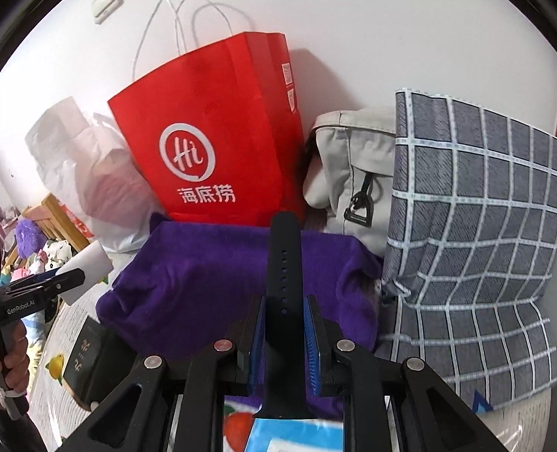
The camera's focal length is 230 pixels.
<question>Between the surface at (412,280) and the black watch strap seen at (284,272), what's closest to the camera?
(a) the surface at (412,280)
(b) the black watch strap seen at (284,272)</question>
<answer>b</answer>
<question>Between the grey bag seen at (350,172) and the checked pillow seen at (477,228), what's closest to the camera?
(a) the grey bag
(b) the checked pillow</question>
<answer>b</answer>
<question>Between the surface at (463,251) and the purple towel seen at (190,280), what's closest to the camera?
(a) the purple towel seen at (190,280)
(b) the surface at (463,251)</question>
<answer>b</answer>
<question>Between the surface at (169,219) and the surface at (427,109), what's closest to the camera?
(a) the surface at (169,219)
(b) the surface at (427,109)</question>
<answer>b</answer>
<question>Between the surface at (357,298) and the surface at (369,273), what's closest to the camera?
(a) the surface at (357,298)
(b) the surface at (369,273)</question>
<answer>a</answer>
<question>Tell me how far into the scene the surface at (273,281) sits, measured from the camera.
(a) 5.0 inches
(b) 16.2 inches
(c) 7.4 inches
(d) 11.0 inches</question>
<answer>a</answer>
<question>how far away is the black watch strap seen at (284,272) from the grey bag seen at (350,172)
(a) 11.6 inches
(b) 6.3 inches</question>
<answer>b</answer>
